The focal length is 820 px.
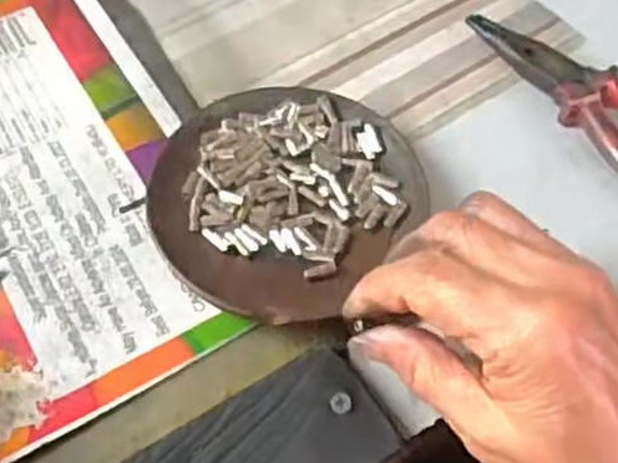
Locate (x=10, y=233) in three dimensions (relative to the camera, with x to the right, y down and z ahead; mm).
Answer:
(-127, 1, 345)

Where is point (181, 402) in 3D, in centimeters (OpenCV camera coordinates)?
(-4.8, 6.4, 30.9)

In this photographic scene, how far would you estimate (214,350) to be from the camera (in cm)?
31.7

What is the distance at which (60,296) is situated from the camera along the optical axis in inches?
12.96

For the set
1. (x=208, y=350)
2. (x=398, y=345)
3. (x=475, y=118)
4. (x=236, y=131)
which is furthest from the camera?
(x=475, y=118)

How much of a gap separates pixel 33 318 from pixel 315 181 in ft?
0.424

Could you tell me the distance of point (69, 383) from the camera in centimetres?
30.9

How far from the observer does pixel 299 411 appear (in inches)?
11.76

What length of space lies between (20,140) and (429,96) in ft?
0.637

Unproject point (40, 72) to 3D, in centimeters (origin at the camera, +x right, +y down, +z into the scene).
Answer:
(-13.1, -7.7, 39.3)

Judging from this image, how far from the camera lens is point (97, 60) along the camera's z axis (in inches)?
15.73

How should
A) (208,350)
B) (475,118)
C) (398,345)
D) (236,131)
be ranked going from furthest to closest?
(475,118) → (236,131) → (208,350) → (398,345)

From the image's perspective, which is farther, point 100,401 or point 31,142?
point 31,142

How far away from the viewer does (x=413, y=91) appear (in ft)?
1.308

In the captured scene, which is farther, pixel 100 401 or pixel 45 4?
pixel 45 4

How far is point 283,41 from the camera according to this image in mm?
415

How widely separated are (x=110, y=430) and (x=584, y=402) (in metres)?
0.167

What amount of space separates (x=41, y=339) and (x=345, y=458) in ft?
0.414

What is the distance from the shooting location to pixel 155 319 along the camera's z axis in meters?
0.325

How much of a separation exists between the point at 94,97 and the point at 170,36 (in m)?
0.055

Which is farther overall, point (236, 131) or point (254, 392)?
point (236, 131)

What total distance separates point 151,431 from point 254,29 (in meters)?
0.216

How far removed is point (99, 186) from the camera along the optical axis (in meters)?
0.359
